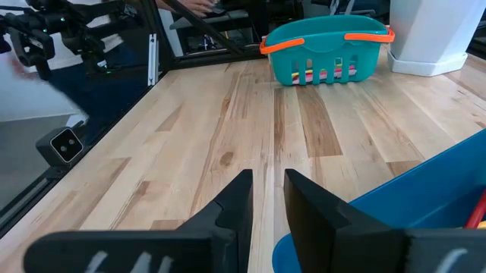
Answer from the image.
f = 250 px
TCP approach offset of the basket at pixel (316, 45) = 37 centimetres
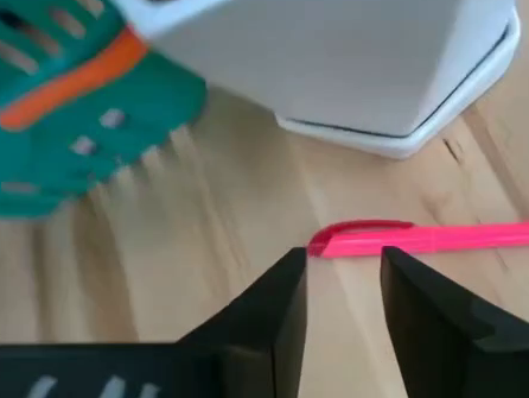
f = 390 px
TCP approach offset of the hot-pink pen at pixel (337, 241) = 7 centimetres
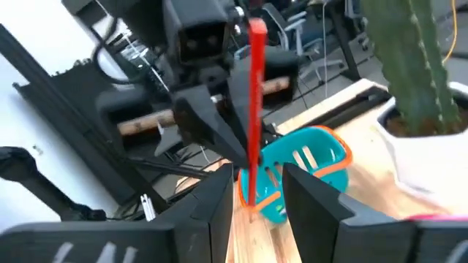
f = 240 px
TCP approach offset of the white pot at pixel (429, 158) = 19 centimetres
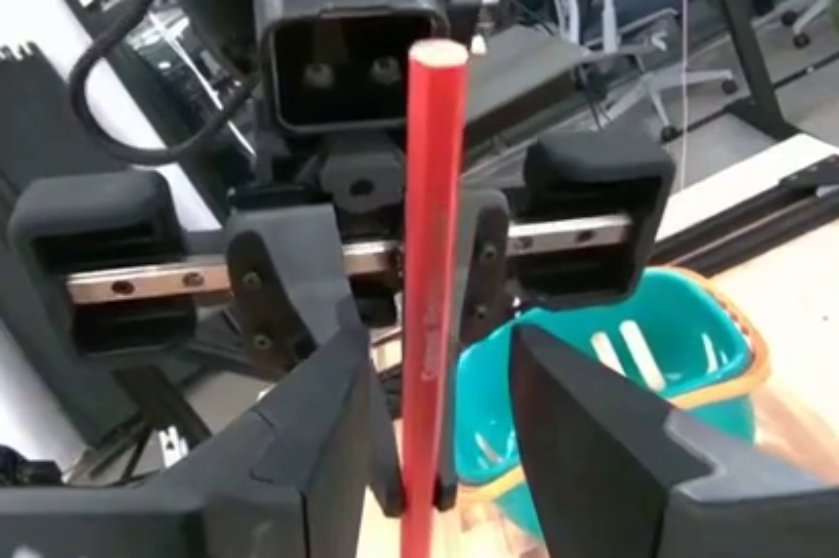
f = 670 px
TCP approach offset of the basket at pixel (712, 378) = 26 centimetres
